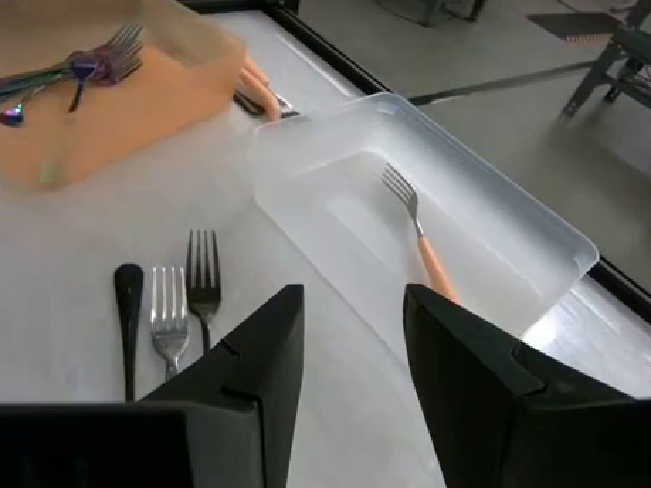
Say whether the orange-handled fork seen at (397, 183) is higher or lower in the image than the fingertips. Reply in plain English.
In the image, the orange-handled fork seen at (397, 183) appears higher than the fingertips.
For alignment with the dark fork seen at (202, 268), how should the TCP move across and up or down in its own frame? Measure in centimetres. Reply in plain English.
To line the gripper up with the dark fork seen at (202, 268) in its own frame, it should move 10.0 centimetres left and 9.5 centimetres down.
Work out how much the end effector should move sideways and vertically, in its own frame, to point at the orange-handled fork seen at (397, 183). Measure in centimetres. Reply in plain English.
To center the orange-handled fork seen at (397, 183) on the tool axis, the gripper moves 6.7 centimetres right and 6.7 centimetres down.
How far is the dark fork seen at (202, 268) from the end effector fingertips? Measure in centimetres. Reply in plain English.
The dark fork seen at (202, 268) is located 25.9 centimetres from the end effector's fingertips.
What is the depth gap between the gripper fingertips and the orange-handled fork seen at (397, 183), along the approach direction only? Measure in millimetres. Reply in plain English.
Along the tool axis, the orange-handled fork seen at (397, 183) sits beyond the tool tip by 363 millimetres.
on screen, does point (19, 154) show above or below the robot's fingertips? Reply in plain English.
Point (19, 154) appears above the robot's fingertips in the picture.
